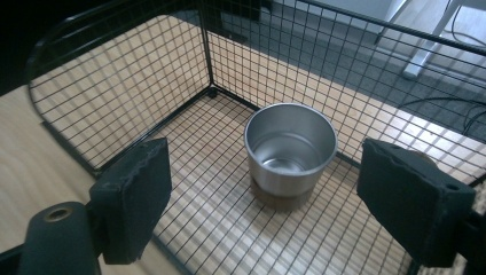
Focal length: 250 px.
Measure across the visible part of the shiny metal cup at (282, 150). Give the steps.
Real span ≈ 8.8 cm
Endpoints: (259, 185), (312, 108)
Apparent span = √((312 − 259)² + (185 − 108)²) = 93 px
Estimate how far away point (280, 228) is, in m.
0.249
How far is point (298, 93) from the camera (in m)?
0.376
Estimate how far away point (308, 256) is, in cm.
23.2
